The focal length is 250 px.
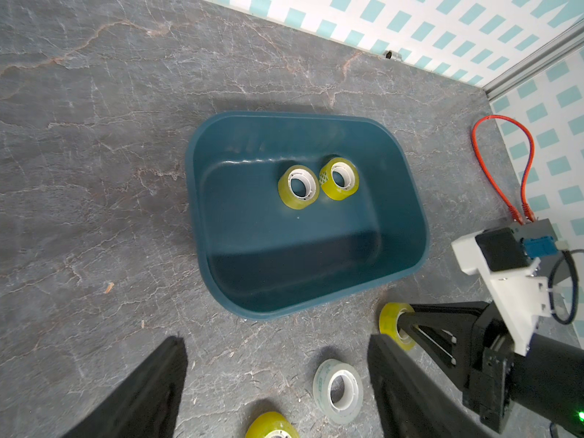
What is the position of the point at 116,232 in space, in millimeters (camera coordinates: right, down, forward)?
(-155, 11, 204)

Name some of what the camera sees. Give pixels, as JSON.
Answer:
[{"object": "teal storage box", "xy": [192, 212]}]

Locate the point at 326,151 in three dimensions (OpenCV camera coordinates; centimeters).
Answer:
(4.3, -8.1, 31.6)

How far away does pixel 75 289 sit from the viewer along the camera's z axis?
183 mm

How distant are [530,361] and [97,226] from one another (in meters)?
0.373

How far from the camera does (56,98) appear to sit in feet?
0.676

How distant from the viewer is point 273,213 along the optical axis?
27.4cm

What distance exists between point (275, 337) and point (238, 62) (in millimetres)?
311

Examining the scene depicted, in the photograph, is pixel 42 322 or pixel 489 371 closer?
pixel 42 322

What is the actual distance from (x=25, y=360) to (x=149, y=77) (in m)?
0.257

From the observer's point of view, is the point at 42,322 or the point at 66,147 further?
the point at 66,147

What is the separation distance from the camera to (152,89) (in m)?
0.249

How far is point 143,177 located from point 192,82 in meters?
0.124

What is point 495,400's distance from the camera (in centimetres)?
20.9

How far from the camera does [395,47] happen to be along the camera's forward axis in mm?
487

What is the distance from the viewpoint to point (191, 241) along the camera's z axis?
230 mm

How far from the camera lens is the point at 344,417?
0.236 m

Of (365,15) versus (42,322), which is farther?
(365,15)
